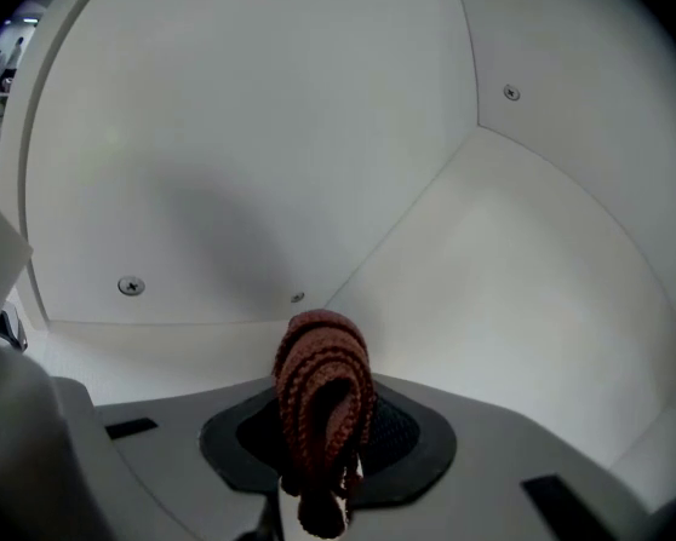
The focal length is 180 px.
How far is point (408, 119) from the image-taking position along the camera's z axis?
0.100 metres

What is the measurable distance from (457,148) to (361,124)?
12.8cm

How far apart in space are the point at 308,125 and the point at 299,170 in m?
0.023

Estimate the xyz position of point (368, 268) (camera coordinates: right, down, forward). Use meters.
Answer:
(0.032, -0.003, 0.188)

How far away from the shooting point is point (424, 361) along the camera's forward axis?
0.148 metres

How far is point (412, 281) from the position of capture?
0.166 meters

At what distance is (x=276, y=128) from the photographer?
0.068 metres

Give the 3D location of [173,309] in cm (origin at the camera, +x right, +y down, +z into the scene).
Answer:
(-10.1, 2.3, 8.8)

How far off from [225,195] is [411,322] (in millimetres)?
170

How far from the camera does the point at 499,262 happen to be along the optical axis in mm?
128

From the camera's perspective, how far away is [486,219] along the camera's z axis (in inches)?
5.38

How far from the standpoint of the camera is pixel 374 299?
0.595ft

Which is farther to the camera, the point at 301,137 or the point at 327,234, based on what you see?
the point at 327,234

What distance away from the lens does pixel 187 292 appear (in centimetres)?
8.9

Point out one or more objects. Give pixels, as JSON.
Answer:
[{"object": "rust-red cloth", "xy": [320, 374]}]

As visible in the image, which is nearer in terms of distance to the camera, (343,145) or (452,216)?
(343,145)

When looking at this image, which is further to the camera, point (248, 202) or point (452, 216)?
point (452, 216)

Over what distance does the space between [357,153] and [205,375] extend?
0.179 m
